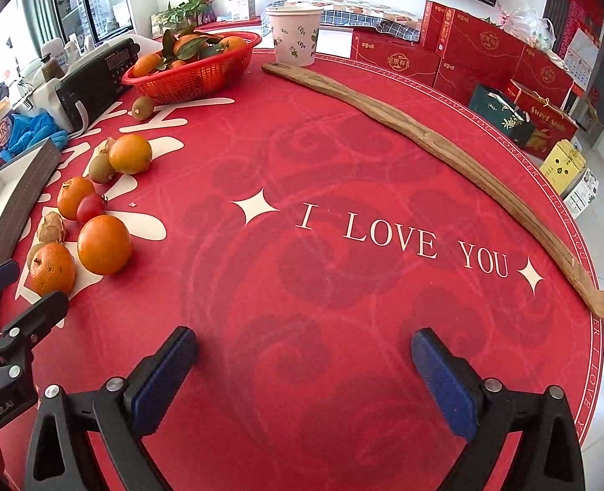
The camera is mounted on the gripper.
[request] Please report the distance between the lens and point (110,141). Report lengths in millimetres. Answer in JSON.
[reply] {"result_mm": 169}
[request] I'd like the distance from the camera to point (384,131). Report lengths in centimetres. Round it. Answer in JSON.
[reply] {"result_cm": 20}
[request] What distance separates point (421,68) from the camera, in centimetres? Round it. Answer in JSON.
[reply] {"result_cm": 92}
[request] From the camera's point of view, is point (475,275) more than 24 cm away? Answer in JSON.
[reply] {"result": false}
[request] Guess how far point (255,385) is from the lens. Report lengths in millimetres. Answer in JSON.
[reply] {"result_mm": 100}
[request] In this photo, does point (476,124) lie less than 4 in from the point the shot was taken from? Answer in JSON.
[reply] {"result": false}
